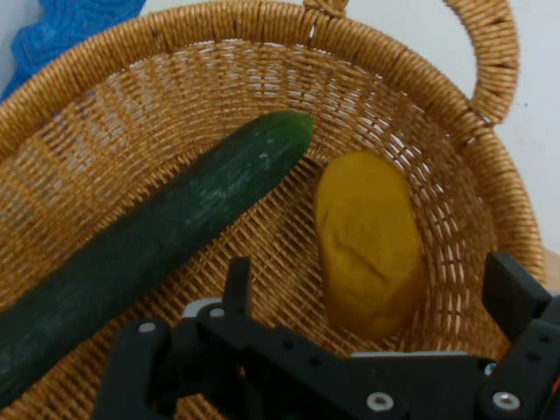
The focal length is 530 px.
Edge to edge, how wide is the potato at (367, 241)?
[A] 0.9 inches [B] 1.8 inches
B
real length of the potato at (367, 241)?
[A] 3.6 inches [B] 5.1 inches
A
Determine the distance from the potato at (367, 241) to the cucumber at (157, 237).
[A] 4.0 inches [B] 8.6 inches
A
Give me the range from the camera to the potato at (367, 241).
[A] 27.5 inches [B] 16.0 inches [C] 9.3 inches
C
